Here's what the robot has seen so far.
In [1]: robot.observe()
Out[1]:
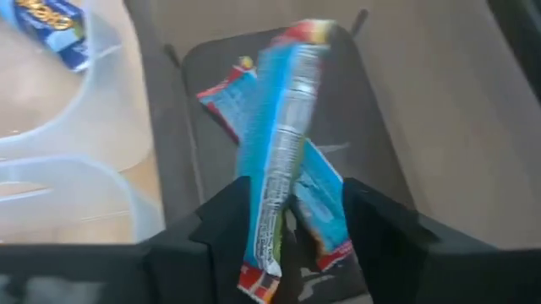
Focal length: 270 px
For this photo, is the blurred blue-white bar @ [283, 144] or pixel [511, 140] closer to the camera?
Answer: The blurred blue-white bar @ [283, 144], by the look of it.
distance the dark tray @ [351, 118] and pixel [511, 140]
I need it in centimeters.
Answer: About 10.9cm apart.
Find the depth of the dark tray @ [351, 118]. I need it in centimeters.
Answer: Roughly 17.9cm from the viewpoint.
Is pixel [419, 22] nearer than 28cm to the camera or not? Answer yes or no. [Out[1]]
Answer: Yes.
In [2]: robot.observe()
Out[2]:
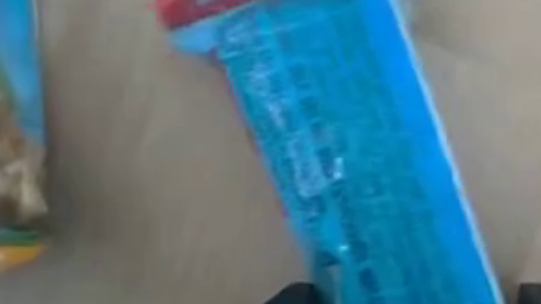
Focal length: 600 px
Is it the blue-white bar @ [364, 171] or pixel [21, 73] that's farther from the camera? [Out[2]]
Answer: Pixel [21, 73] is further.
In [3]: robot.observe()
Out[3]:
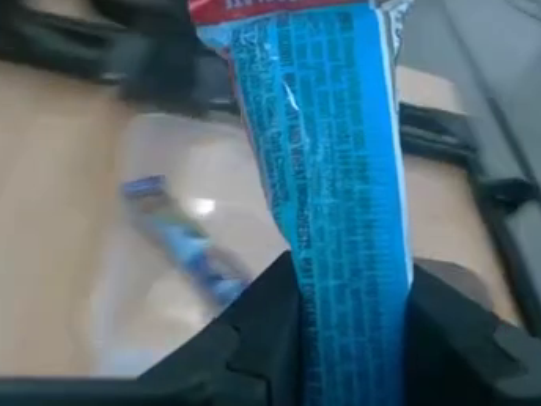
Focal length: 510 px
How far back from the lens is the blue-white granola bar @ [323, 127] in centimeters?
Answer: Somewhere near 8.8cm.
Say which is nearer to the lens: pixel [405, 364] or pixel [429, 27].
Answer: Pixel [405, 364] is in front.
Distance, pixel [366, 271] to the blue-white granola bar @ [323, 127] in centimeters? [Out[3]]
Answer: The distance is about 2.6cm.
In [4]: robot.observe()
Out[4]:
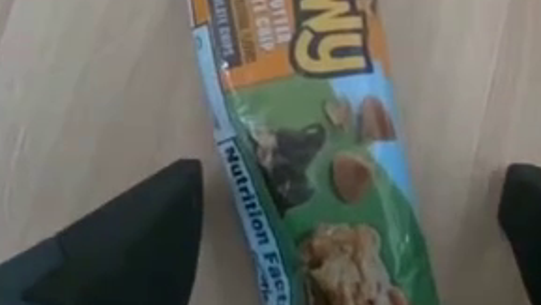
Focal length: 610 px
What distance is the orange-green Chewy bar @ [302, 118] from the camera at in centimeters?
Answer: Its depth is about 9.2cm.
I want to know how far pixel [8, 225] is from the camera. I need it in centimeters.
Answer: 11.6cm from the camera.
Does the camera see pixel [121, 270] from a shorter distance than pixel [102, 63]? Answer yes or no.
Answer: Yes.
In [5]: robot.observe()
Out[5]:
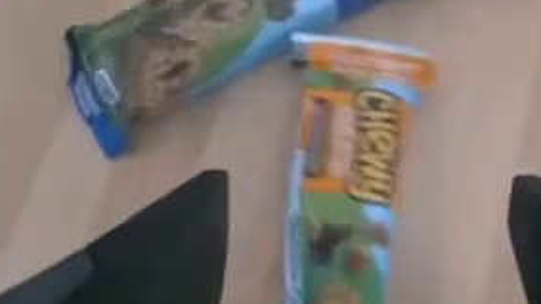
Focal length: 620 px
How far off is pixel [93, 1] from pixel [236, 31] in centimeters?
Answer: I'd say 5.6cm.
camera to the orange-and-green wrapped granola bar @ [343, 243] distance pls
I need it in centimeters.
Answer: The depth is 16.9cm.
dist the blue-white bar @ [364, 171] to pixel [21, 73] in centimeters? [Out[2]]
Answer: Around 5.7cm, point to point.
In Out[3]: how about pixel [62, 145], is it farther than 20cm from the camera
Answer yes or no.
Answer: Yes.
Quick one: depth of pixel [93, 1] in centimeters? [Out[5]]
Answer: That's 20.6cm.
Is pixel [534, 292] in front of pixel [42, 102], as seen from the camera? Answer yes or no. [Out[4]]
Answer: Yes.
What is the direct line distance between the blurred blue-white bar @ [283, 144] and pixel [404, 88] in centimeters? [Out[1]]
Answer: My estimate is 12.2cm.
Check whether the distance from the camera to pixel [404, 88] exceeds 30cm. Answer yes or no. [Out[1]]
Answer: No.
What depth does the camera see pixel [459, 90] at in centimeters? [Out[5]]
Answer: Depth: 19.5cm.
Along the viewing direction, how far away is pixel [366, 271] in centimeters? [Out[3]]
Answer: About 8.5cm.
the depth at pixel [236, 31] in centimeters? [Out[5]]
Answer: Maybe 18.3cm.
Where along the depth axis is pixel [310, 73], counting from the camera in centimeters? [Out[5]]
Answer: About 18.4cm.
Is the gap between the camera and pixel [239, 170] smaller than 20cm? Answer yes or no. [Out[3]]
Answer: No.
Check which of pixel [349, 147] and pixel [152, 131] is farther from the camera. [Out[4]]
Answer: My answer is pixel [152, 131].
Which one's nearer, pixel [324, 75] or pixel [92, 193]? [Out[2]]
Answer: Pixel [324, 75] is nearer.
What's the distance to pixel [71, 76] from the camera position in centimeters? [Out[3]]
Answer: Pixel [71, 76] sits about 52.9cm away.
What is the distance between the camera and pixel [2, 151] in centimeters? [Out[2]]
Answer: Roughly 9.6cm from the viewpoint.
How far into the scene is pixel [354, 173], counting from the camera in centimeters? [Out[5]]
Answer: Maybe 17.4cm.
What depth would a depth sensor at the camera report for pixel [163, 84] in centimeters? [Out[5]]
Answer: Maybe 18.2cm.
